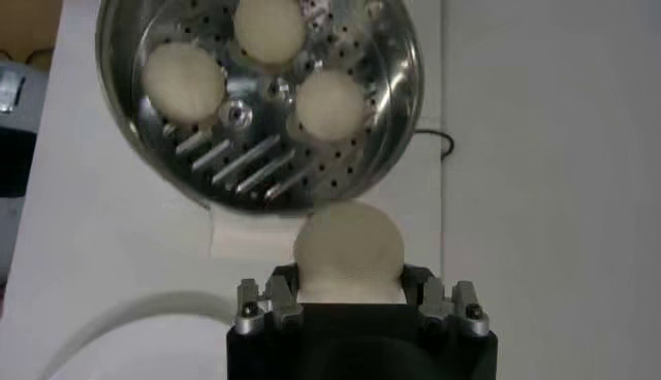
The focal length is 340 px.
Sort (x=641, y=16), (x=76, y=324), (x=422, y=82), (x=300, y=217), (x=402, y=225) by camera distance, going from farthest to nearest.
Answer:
(x=641, y=16) > (x=402, y=225) > (x=76, y=324) > (x=422, y=82) > (x=300, y=217)

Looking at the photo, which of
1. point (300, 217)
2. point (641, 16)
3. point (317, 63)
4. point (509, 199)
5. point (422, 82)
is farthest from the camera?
point (641, 16)

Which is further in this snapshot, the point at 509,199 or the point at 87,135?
the point at 509,199

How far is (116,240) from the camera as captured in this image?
0.458m

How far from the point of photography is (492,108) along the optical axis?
2.078ft

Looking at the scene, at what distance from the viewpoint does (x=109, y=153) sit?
0.471 m

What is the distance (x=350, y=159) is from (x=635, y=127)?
2.266 ft

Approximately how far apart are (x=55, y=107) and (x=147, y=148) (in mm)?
274

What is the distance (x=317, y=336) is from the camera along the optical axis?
5.77 inches

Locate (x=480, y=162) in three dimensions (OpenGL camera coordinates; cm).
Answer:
(26.2, 5.6, -61.1)

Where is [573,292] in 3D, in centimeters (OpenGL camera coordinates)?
(43.7, -18.0, -62.0)

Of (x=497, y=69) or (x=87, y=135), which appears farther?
(x=497, y=69)

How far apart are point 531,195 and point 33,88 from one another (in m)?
1.242

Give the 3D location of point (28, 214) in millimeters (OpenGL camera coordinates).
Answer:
(-395, -26, -438)

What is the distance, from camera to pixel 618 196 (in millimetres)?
673

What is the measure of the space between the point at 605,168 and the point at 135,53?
81.6 cm

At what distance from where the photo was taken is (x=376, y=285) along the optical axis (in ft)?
0.715

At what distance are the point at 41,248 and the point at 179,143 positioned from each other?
10.33 inches

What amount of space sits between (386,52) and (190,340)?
43.5 cm

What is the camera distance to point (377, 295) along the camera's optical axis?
21.7 centimetres

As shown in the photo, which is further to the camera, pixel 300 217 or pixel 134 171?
pixel 134 171

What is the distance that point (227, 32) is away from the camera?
0.378m

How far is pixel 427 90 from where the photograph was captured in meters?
0.612
